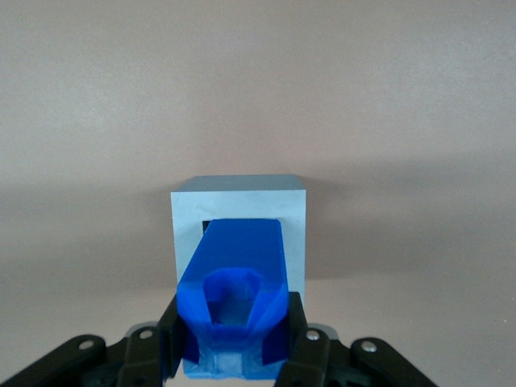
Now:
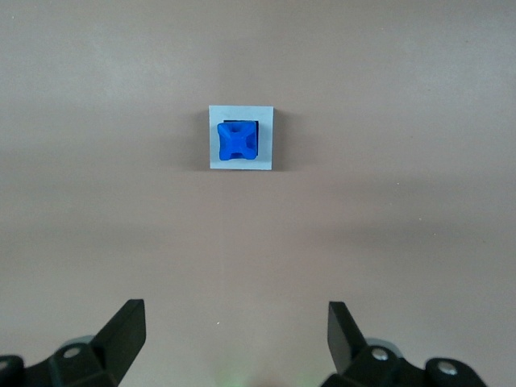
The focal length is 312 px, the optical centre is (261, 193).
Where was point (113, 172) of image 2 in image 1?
[17, 299]
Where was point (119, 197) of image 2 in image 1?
[32, 339]
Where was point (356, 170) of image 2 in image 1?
[444, 270]
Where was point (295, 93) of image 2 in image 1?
[333, 147]
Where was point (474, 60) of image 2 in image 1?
out of view
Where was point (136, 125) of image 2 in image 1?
[51, 218]
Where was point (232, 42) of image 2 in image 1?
[214, 63]
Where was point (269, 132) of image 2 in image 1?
[300, 241]
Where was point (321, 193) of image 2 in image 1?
[384, 312]
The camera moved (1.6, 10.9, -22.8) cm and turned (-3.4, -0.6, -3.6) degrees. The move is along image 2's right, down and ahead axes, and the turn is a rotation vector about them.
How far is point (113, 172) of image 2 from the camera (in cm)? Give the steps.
Match in image 1: (17, 299)
Lens distortion: small
Without the rotation = (17, 299) rotated by (3.4, 0.6, 3.6) degrees = (21, 263)
Parallax in x = 21 - 113 = -92 px
Pixels from centre = 21 - 261 = -240 px
Depth = (focal length * move right - pixels from centre * move ahead) / parallax = (312 * 1.6 - (-240) * (-22.8)) / (-92) = (499.2 - 5472) / (-92) = -4972.8 / (-92) = 54.1 cm
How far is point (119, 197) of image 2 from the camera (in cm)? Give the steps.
Match in image 1: (32, 339)
Lens distortion: small
Without the rotation = (32, 339) rotated by (3.4, 0.6, 3.6) degrees = (35, 302)
Parallax in y = 302 - 197 = 105 px
Pixels from centre = 302 - 193 = 109 px
Depth = (focal length * move down - pixels from centre * move ahead) / parallax = (312 * 10.9 - 109 * (-22.8)) / 105 = (3400.8 - (-2485.2)) / 105 = 5886 / 105 = 56.1 cm
